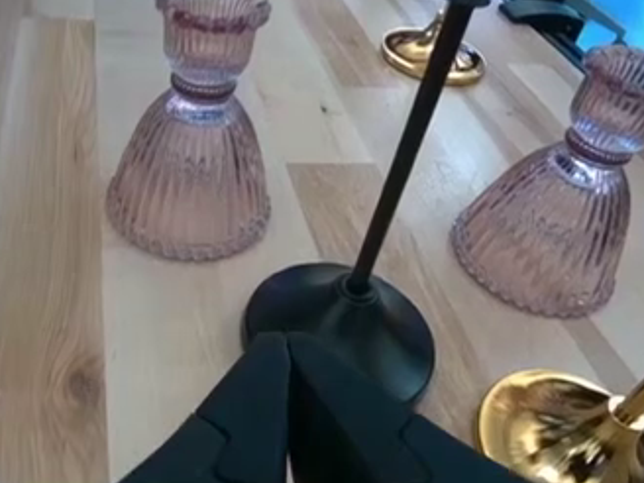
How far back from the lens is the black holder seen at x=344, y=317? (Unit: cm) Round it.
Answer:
22 cm
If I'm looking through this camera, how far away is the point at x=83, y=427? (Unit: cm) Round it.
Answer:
19 cm
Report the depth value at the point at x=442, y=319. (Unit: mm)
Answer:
259 mm
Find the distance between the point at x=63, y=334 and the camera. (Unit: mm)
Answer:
212 mm
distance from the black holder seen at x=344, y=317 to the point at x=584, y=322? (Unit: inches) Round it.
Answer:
4 in
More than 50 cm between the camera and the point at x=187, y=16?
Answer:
no
